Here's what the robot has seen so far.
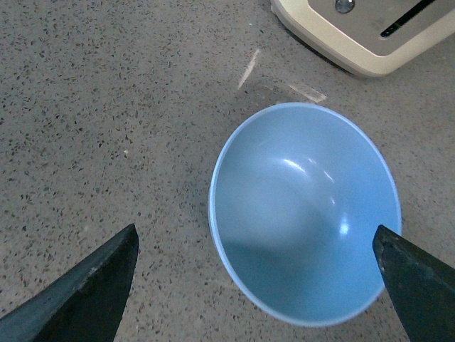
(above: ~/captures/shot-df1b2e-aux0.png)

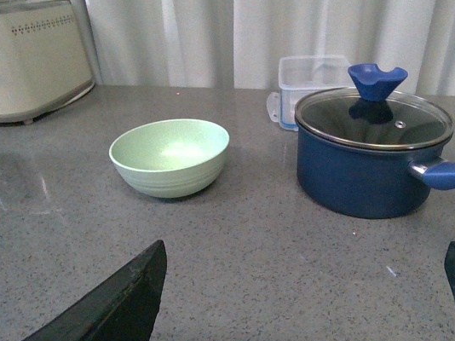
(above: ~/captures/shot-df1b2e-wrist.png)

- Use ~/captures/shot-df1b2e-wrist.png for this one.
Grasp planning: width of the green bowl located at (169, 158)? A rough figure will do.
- Around 12 centimetres across.
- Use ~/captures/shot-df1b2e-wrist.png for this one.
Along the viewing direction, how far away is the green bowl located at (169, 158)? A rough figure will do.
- Depth: 45 centimetres.
